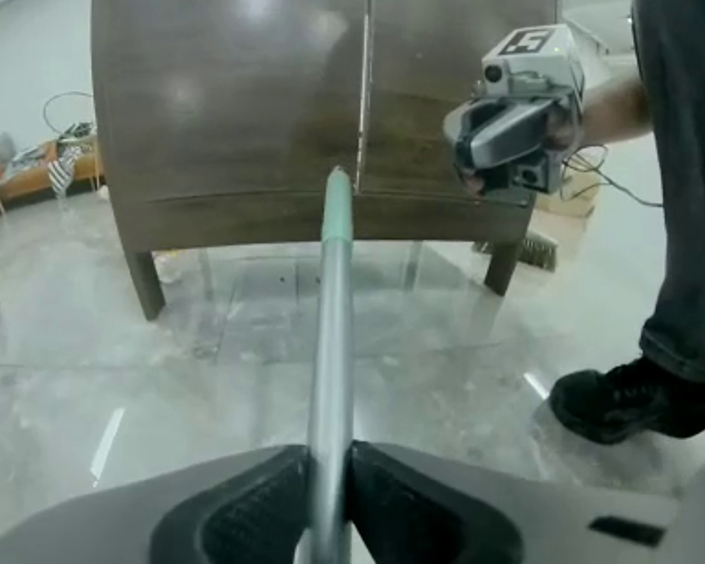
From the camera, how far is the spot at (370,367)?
roughly 38.2 centimetres
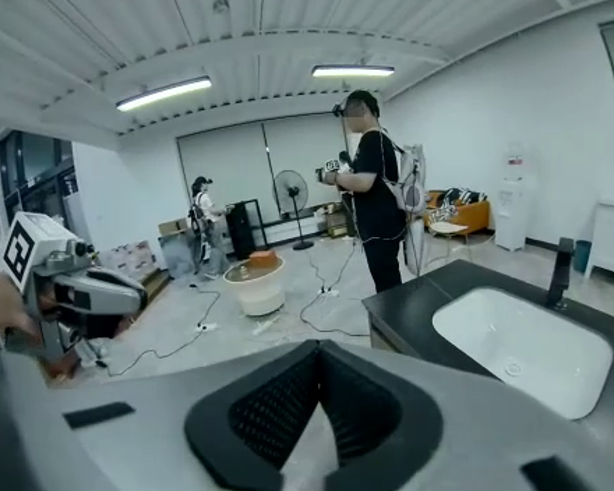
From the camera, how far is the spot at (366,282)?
roughly 227.0 centimetres
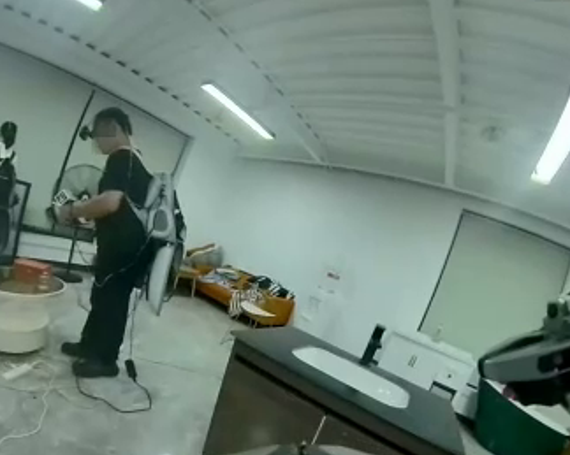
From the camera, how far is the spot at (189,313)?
roughly 325.5 centimetres
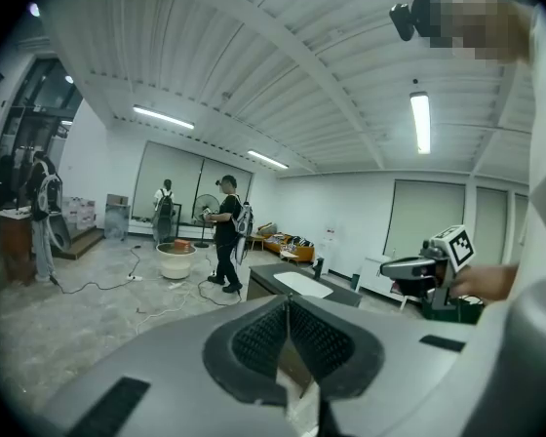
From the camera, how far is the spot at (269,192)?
roughly 555.0 centimetres
